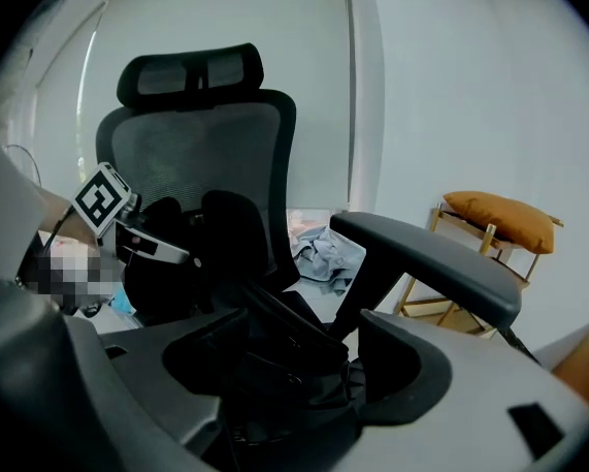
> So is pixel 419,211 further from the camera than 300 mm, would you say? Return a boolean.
true
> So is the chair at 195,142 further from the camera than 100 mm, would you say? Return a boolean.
true
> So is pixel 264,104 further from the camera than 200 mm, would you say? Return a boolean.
true
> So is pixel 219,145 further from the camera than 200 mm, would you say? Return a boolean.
true
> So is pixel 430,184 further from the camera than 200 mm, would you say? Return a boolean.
true
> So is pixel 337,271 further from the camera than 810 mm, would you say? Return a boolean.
false
